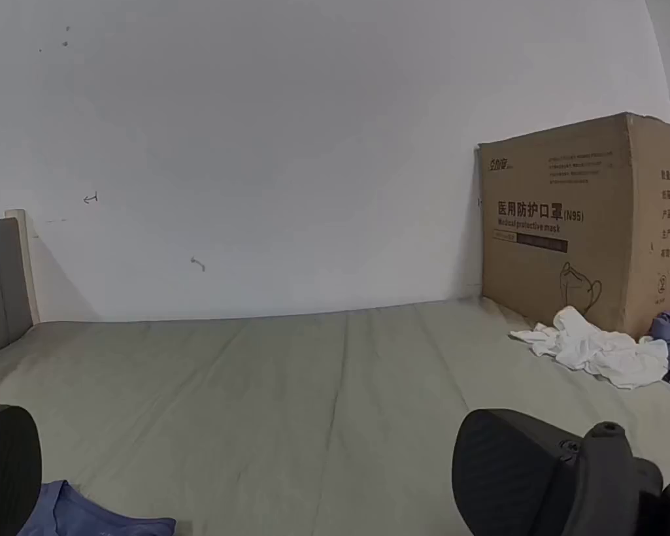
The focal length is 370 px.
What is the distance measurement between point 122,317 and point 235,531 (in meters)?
0.924

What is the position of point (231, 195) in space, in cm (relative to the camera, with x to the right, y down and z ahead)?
(-30.1, -21.3, 104.6)

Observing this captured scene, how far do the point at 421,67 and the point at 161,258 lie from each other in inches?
40.72

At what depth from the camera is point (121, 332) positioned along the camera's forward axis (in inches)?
36.10

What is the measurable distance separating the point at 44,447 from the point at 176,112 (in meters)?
0.946

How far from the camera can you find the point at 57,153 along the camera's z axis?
906mm

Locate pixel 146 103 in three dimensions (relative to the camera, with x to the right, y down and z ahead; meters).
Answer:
(-0.556, -0.499, 0.942)

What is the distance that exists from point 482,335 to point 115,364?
33.94 inches

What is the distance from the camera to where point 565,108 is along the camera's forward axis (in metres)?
1.221

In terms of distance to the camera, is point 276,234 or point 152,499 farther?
point 276,234

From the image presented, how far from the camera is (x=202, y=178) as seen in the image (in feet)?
3.345

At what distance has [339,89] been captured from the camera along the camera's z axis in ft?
3.446

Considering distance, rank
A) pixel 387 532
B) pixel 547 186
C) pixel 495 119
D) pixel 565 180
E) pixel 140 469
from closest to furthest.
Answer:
pixel 387 532
pixel 140 469
pixel 565 180
pixel 547 186
pixel 495 119

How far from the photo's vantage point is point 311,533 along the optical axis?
0.335 m

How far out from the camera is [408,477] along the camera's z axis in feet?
1.393

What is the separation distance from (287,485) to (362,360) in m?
0.390

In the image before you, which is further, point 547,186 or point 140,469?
point 547,186

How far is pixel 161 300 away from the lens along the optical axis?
1.058 meters

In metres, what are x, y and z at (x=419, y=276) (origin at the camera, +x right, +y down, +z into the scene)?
(0.276, 0.031, 1.207)

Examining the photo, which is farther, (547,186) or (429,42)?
(429,42)

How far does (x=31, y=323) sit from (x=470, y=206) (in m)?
1.513

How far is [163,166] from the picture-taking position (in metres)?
0.989

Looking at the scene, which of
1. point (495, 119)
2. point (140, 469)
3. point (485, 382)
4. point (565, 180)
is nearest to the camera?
point (140, 469)
